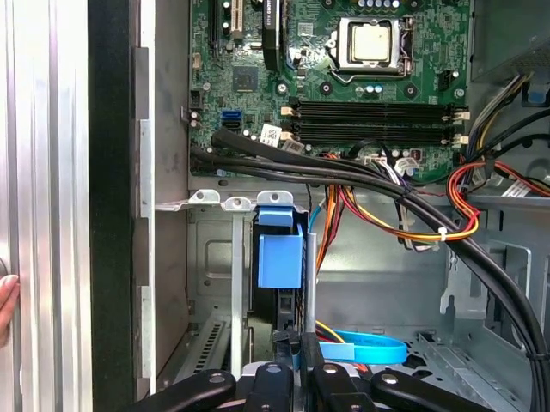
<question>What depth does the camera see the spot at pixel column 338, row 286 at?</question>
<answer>32.7 cm</answer>
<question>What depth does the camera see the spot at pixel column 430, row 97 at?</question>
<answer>30.1 cm</answer>
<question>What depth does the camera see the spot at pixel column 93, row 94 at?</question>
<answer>14.4 cm</answer>
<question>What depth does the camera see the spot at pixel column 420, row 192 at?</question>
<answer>30.3 cm</answer>
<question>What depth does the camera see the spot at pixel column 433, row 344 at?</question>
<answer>31.0 cm</answer>
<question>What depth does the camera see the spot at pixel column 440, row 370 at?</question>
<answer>26.9 cm</answer>
